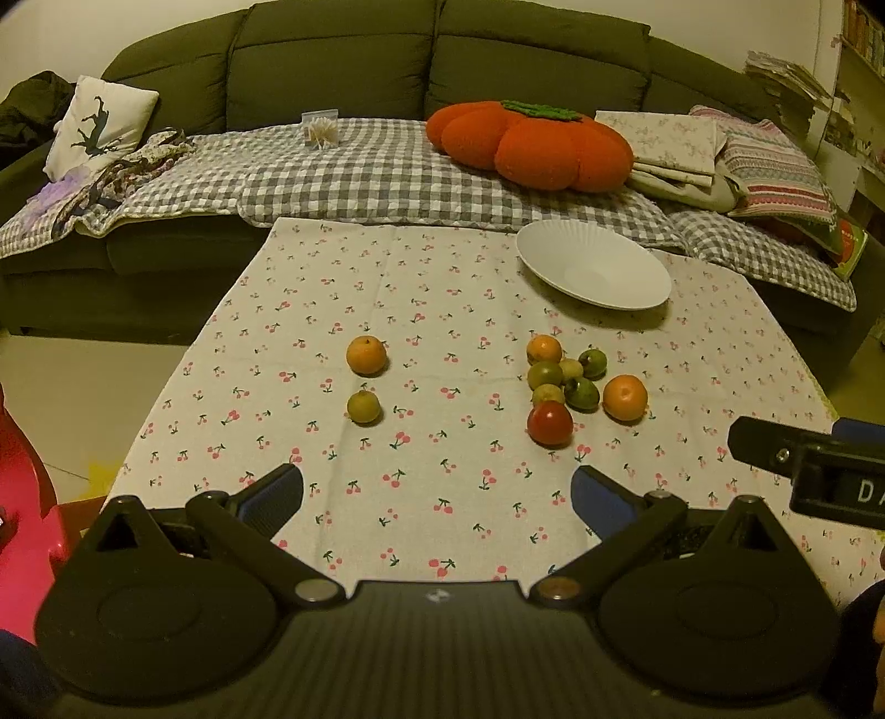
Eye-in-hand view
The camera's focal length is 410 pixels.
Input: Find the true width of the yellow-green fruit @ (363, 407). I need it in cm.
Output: 2.8 cm
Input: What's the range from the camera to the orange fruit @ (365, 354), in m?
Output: 0.359 m
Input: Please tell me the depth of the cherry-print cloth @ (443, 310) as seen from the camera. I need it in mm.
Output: 446 mm
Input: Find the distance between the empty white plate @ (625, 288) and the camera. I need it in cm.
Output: 49.2 cm
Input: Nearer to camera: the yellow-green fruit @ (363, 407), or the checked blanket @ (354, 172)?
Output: The yellow-green fruit
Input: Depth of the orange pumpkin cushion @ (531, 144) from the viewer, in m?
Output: 0.525 m
